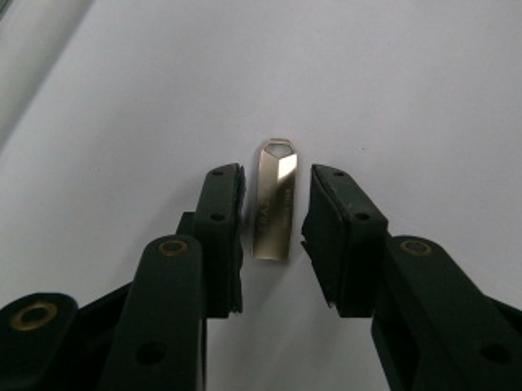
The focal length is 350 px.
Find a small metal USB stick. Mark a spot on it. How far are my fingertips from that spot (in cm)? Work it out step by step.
Where the fingertips would meet: pixel (285, 215), depth ~ 11.2 cm
Small metal USB stick: pixel (274, 201), depth ~ 11.3 cm
Forward = object depth - fingertip depth = 11.3 - 11.2 = 0.1 cm
Right of the fingertips ~ -0.3 cm
Down from the fingertips ~ -0.5 cm
Distance = sqrt(forward**2 + right**2 + down**2) = sqrt(0.1**2 + (-0.3)**2 + (-0.5)**2) = 0.6 cm
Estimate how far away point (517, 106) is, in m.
0.122
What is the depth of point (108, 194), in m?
0.113
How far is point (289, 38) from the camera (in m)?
0.118
